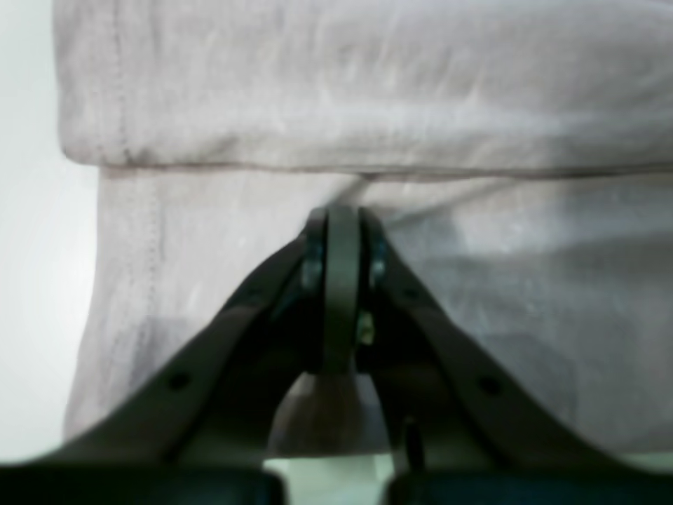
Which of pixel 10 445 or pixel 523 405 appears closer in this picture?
pixel 523 405

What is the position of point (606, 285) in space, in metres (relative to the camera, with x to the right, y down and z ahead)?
(0.099, 0.012, 0.138)

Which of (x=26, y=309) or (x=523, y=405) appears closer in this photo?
(x=523, y=405)

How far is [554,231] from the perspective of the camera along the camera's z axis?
13.4 cm

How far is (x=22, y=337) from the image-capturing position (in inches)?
5.30

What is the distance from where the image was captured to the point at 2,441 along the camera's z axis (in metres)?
0.141

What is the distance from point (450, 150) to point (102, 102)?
0.370 feet

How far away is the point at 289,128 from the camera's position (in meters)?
0.125

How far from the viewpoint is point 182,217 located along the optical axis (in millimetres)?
133

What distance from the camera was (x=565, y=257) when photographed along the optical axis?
136mm

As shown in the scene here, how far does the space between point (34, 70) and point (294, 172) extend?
8.7 centimetres

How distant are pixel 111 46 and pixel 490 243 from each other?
0.139 metres

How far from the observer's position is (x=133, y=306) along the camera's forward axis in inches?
5.14

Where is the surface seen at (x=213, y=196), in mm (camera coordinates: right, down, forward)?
(-43, -20, 134)

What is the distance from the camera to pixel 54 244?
5.12 inches

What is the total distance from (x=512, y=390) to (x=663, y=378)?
0.120 metres

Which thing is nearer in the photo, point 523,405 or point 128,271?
point 523,405

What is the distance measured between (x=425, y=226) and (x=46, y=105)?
0.130 metres

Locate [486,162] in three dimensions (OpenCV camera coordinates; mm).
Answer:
(52, -31, 131)

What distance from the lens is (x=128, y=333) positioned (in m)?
0.131

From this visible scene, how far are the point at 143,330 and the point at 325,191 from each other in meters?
0.078
